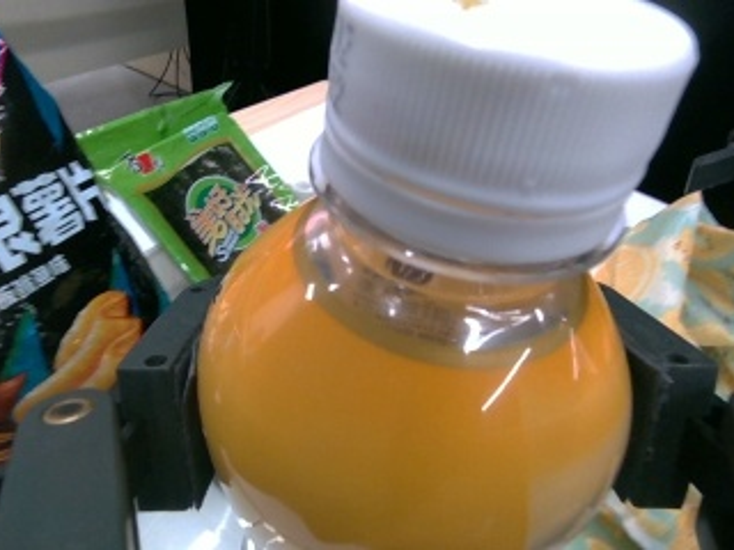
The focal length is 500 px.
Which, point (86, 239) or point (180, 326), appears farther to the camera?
point (86, 239)

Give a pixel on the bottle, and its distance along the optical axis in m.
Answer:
(409, 413), 0.057 m

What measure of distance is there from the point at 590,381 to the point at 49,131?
198 mm

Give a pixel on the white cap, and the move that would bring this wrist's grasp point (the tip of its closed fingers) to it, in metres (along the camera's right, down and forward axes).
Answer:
[505,108], offset (0.008, -0.022, -0.070)

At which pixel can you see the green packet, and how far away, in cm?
(205, 189), 30.5 cm

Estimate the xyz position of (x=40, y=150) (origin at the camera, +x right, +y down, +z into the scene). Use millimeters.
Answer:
(-117, -45, 171)

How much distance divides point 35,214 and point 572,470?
177mm

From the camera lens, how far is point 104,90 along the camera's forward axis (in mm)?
1823

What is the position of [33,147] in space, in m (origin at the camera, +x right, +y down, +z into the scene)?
(-0.118, -0.045, 0.169)

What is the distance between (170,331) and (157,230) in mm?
215

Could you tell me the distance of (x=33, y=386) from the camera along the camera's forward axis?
15.7 cm

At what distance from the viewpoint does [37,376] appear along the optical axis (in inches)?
6.23

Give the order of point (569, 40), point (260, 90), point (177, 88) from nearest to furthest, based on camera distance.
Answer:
point (569, 40)
point (260, 90)
point (177, 88)

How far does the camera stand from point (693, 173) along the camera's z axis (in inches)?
13.87

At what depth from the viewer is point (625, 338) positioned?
7.8 centimetres

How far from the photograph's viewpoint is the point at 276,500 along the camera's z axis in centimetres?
6.3

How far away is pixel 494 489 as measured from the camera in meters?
0.058

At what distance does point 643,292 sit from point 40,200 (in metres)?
0.266

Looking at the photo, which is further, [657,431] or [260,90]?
[260,90]

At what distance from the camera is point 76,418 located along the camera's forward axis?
62 millimetres
